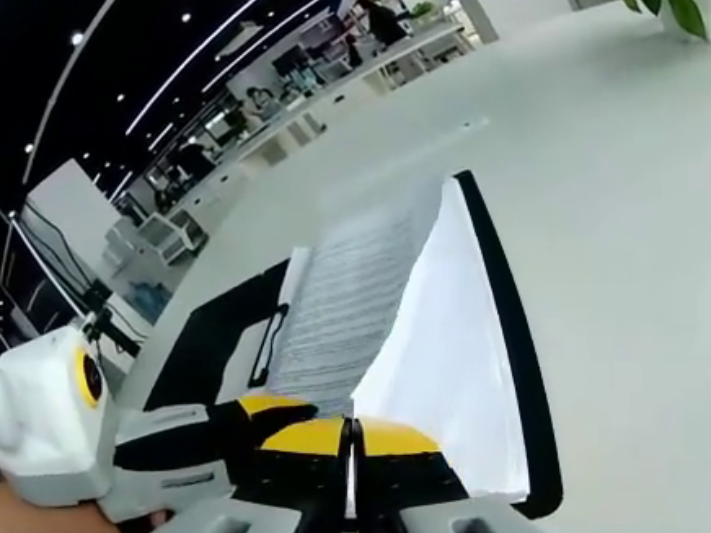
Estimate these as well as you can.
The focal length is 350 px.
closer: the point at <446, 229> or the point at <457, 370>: point at <457, 370>
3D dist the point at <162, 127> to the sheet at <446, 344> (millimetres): 6049
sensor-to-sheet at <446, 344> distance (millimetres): 194
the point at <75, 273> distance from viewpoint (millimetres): 518
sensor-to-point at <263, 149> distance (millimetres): 2891
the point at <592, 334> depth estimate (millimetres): 150
